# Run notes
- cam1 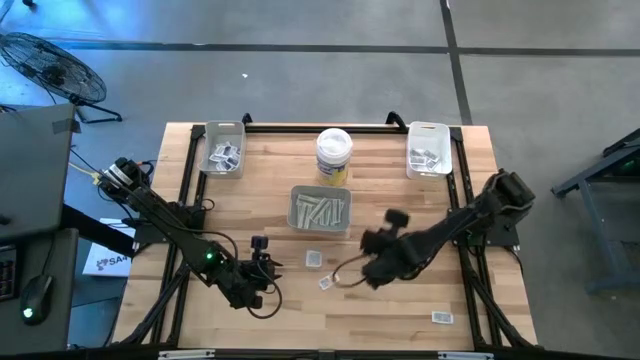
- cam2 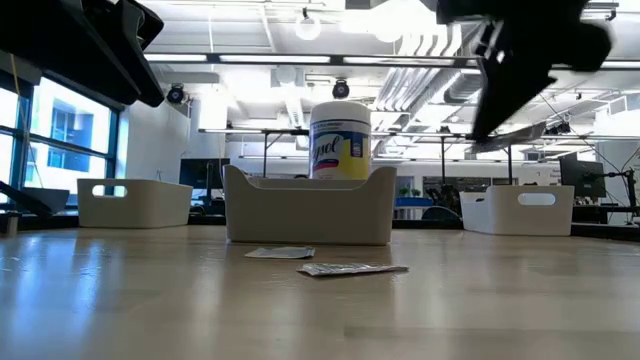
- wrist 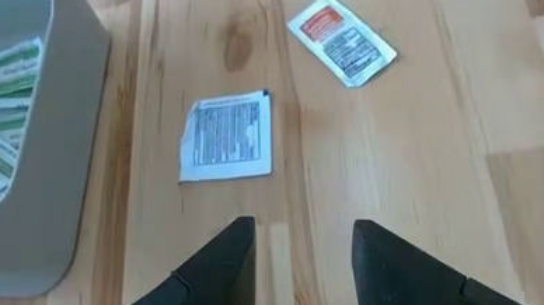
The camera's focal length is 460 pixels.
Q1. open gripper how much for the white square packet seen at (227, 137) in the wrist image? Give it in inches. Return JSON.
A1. {"value_in": 2.0}

